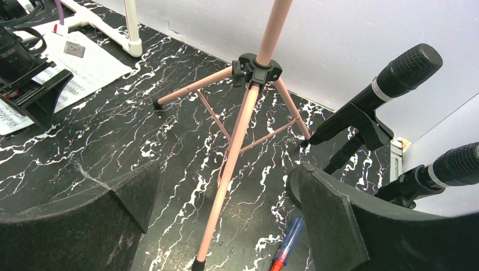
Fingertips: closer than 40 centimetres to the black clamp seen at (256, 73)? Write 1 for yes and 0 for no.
1
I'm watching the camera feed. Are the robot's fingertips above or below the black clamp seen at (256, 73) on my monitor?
below
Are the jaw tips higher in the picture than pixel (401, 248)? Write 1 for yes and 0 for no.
1
